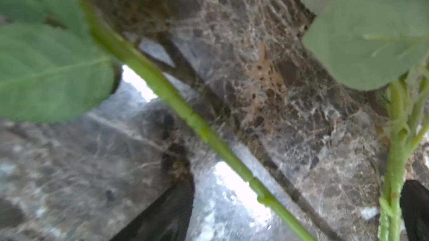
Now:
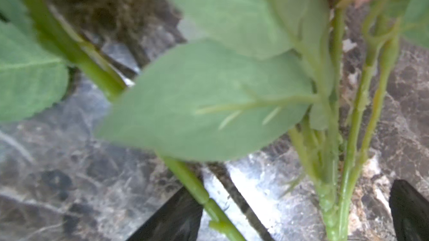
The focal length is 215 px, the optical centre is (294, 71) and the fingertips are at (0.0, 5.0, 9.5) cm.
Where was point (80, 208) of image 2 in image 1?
[178, 148]
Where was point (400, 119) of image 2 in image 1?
out of view
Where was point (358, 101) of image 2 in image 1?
out of view
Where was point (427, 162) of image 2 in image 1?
out of view
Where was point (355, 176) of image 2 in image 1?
[414, 140]
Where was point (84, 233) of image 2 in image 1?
[178, 173]
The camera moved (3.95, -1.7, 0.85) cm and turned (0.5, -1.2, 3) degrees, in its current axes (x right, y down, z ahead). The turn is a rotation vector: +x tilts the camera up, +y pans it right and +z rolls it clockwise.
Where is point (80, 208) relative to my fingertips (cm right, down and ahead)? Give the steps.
Same point in image 1: (178, 148)
Lens distortion: small
Corrected for the turn = (178, 148) rotated by (-0.5, 1.2, -3) degrees = (188, 155)
Parallax in x = 188 - 80 = 108 px
Pixels from centre = 188 - 294 = -106 px
Depth = (focal length · move right - pixels from centre · move ahead) / parallax = (215 · 3.95 - (-106) · 0.85) / 108 = (849.25 - (-90.1)) / 108 = 939.35 / 108 = 8.7 cm
Right of the camera ≈ -8.7 cm
Down from the camera ≈ 5.2 cm
Offset = (right, down, depth) - fingertips = (-8.7, 5.2, 8.7) - (0.0, 5.0, 9.5) = (-8.7, 0.2, -0.8) cm
Between the fingers? no
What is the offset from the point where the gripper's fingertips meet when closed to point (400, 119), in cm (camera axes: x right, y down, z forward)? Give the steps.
Same point in image 1: out of view, so can't triangulate
Depth by eye ≈ 11.8 cm
Right of the camera = (x - centre x) · depth / focal length = (400 - 294) · 11.8 / 215 = 5.8 cm
Down from the camera = (y - centre y) · depth / focal length = (119 - 71) · 11.8 / 215 = 2.6 cm
Offset = (right, down, depth) - fingertips = (5.8, 2.6, 11.8) - (0.0, 5.0, 9.5) = (5.8, -2.4, 2.3) cm
Between the fingers? no
